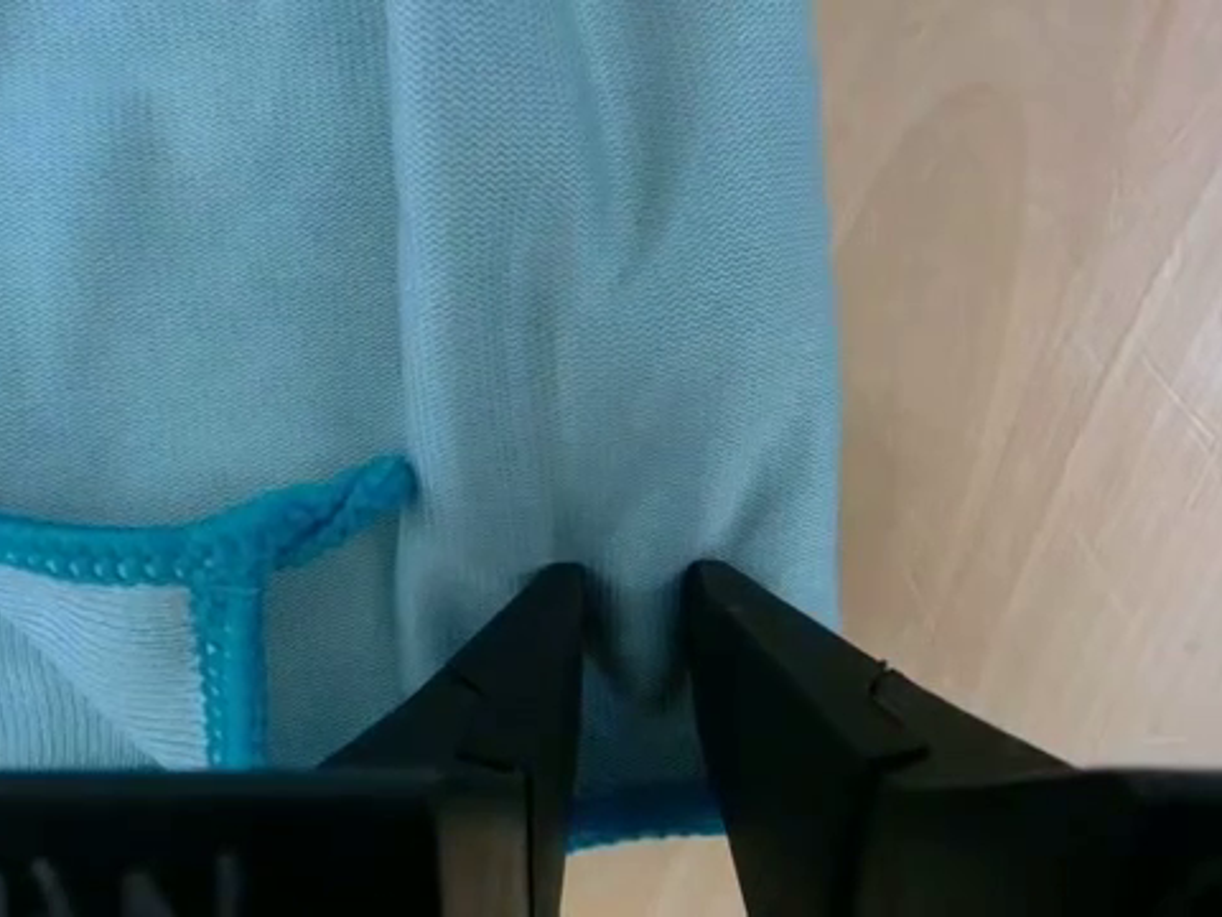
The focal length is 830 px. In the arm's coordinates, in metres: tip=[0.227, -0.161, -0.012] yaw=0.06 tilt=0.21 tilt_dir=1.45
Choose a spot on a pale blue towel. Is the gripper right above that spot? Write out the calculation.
Pale blue towel: pixel (245, 243)
Going straight down, the gripper lands at: (620, 609)
Error right in the image ≈ -0.046 m
Error up in the image ≈ 0.047 m
Image right, in the arm's axes = (cos(yaw), sin(yaw)) = (cos(0.06), sin(0.06)) = (0.998, 0.060)
Image up, in the arm's axes = (-sin(yaw), cos(yaw)) = (-0.060, 0.998)
Move = error right · image right + error up · image up = -0.046 · (0.998, 0.060) + 0.047 · (-0.060, 0.998) = (-0.049, 0.044) m
Target = tip + move = (0.227, -0.161) + (-0.049, 0.044) = (0.178, -0.117) m
Distance to move = √((-0.049)² + 0.044²) = 0.066 m
Lined up (within 0.02 m)? 0.066 ≥ 0.02, so no
